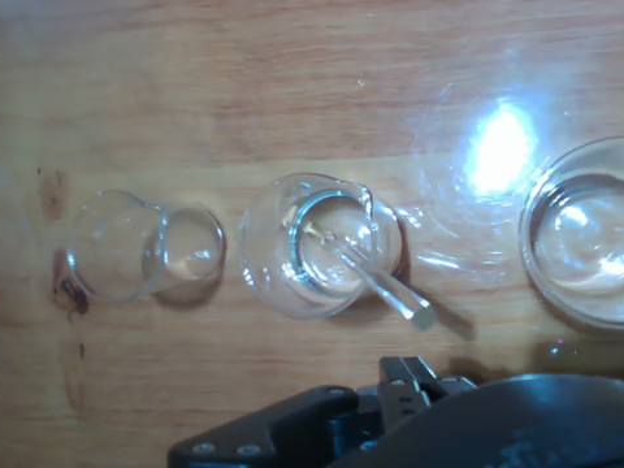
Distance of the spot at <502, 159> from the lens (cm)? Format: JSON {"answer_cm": 39}
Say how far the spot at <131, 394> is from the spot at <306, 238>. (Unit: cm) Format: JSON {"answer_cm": 20}
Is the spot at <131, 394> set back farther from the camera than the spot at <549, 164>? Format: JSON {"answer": true}
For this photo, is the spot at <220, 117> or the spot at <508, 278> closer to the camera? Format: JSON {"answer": "spot at <508, 278>"}
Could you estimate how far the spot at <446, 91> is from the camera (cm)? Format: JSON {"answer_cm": 40}
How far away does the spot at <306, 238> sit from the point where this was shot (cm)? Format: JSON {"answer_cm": 40}
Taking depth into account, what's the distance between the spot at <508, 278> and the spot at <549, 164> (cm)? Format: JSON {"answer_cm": 8}
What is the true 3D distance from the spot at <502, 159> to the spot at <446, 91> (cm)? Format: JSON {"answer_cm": 6}
